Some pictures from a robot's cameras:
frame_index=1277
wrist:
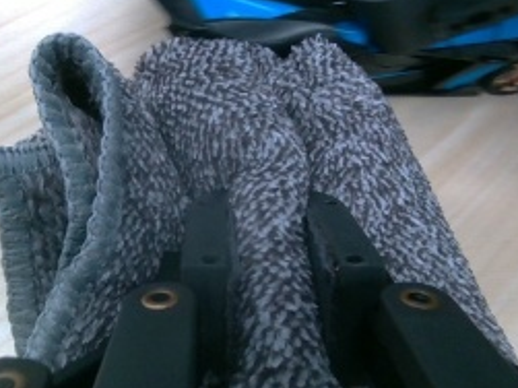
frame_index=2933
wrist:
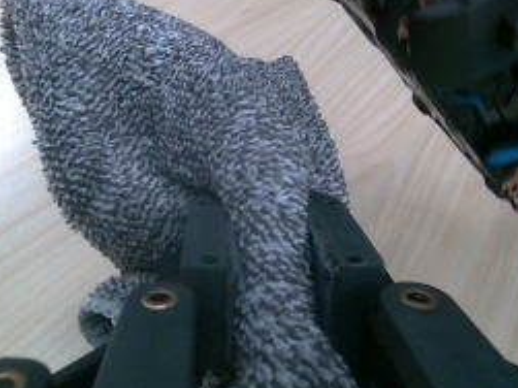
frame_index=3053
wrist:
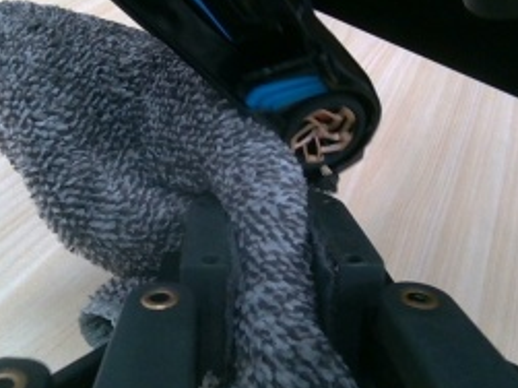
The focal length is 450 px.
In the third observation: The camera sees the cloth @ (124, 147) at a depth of 11 cm.
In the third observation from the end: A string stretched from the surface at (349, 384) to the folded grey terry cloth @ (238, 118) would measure 5 cm.
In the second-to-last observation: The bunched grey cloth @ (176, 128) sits 10 cm from the camera.
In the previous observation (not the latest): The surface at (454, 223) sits 29 cm from the camera.
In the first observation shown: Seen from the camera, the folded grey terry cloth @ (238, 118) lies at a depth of 9 cm.
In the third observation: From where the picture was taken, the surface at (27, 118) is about 9 cm away.
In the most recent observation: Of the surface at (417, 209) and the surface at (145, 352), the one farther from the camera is the surface at (417, 209).
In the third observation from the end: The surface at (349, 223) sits 8 cm from the camera.
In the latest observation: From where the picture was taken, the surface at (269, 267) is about 8 cm away.
